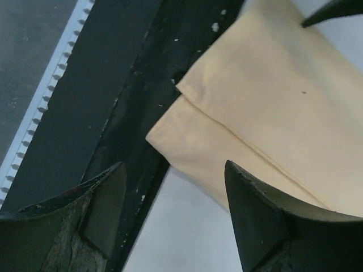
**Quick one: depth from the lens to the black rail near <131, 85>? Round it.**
approx. 8 inches

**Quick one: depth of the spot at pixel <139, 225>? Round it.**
approx. 8 inches

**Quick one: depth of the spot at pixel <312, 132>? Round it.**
approx. 10 inches

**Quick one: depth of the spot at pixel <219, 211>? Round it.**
approx. 9 inches

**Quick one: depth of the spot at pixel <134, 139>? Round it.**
approx. 8 inches

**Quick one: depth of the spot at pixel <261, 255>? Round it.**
approx. 3 inches

